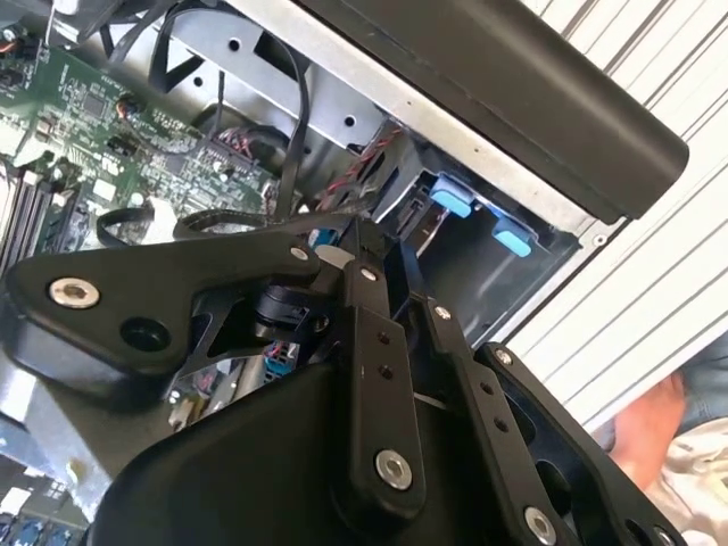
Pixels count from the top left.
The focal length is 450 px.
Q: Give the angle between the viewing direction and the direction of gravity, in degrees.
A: around 31 deg
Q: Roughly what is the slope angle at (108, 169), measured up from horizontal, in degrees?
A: around 2 deg
